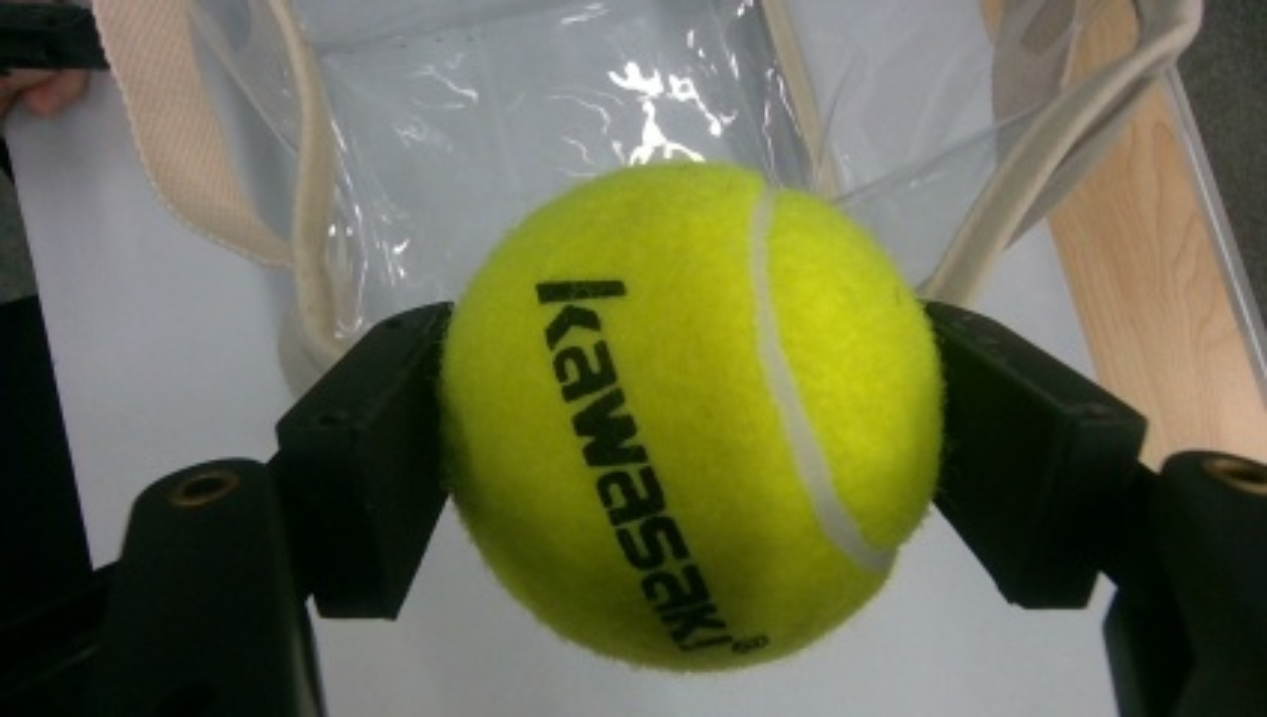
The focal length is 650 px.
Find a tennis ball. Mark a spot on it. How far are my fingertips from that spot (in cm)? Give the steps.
Where the fingertips would meet: at (683, 408), depth ~ 11.2 cm
Tennis ball: at (691, 371), depth ~ 6.8 cm
Ahead = object depth - fingertip depth = 6.8 - 11.2 = -4.4 cm
Right of the fingertips ~ -0.3 cm
Down from the fingertips ~ -0.7 cm
Distance = sqrt(ahead**2 + right**2 + down**2) = sqrt((-4.4)**2 + (-0.3)**2 + (-0.7)**2) = 4.5 cm
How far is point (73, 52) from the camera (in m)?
0.215
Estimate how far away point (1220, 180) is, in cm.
107.0
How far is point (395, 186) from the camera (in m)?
0.323
